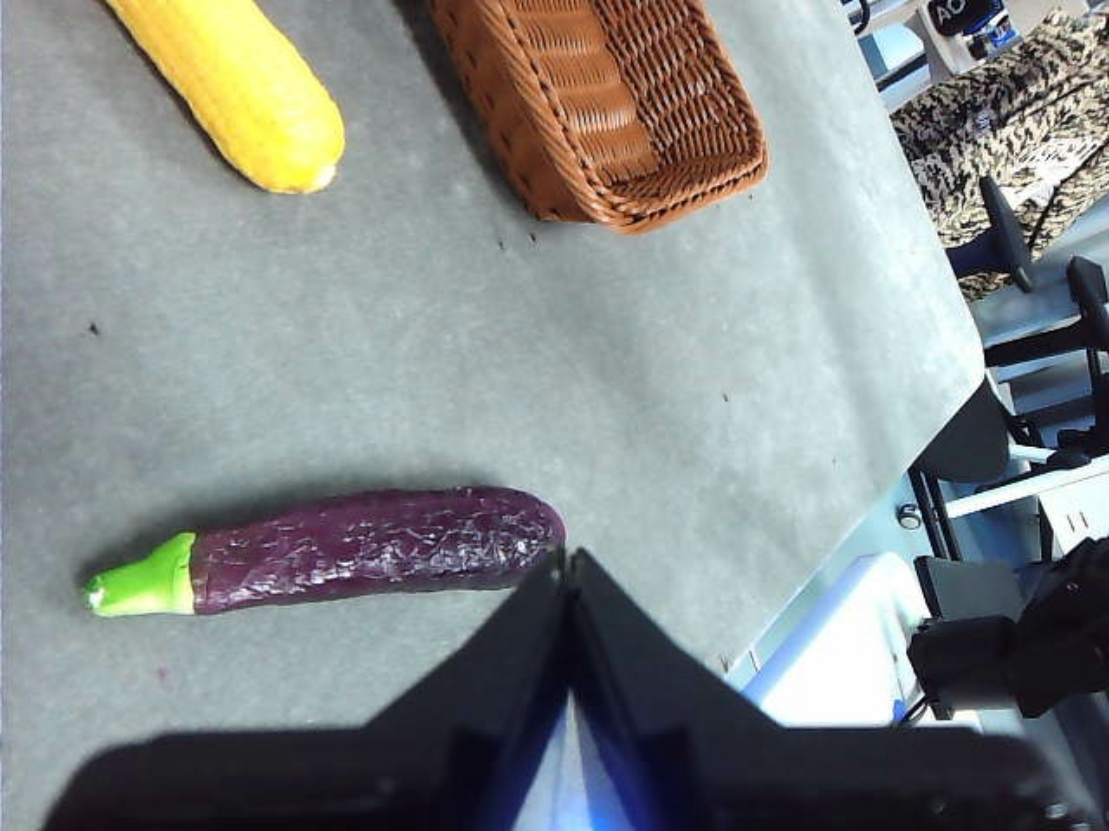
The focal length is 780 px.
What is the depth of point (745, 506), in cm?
47.5
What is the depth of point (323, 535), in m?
0.253
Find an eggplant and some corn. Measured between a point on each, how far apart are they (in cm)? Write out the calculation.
Eggplant: at (373, 547), depth ≈ 26.1 cm
Corn: at (245, 89), depth ≈ 27.6 cm
Offset in the image plane ≈ 16.5 cm
Depth offset = 27.6 − 26.1 = 1.5 cm
Distance = √(offset in the image plane² + depth offset²) = √(16.5² + 1.5²) = 16.6 cm
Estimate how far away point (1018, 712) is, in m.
0.505
